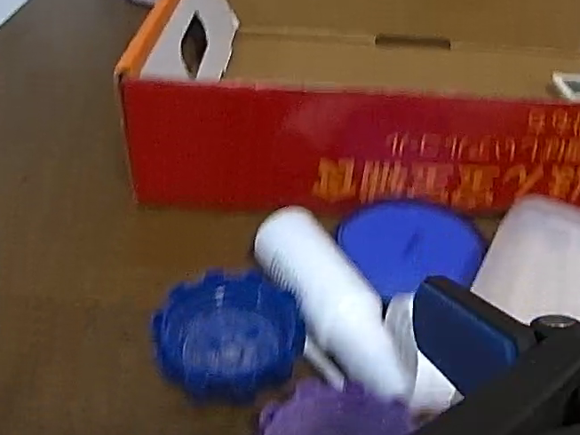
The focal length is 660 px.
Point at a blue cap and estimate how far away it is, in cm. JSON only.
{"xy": [229, 334], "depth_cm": 22.5}
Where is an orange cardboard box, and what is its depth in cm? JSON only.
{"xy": [382, 53], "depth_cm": 47.7}
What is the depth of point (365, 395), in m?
0.194
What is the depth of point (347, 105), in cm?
27.5
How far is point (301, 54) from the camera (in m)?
0.475
